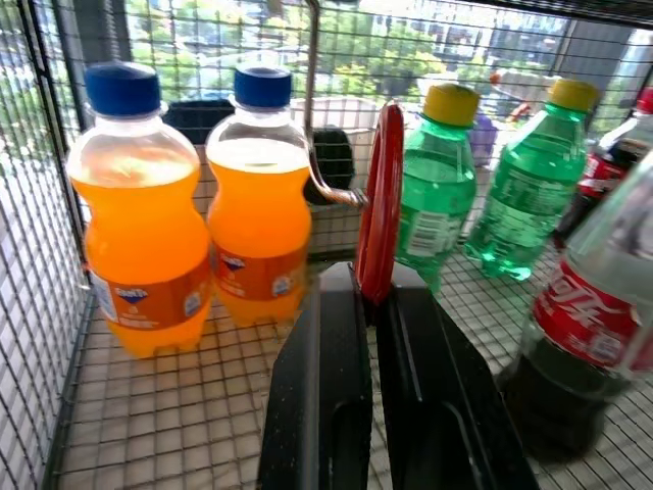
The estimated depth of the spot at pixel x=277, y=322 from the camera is 302 millimeters.
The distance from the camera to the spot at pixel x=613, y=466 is 226 millimeters.
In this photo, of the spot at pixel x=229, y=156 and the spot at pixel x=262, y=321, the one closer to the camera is the spot at pixel x=229, y=156.
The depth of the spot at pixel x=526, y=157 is 324 millimeters.
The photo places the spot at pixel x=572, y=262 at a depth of 190 millimeters.
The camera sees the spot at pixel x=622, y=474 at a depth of 222 millimeters.
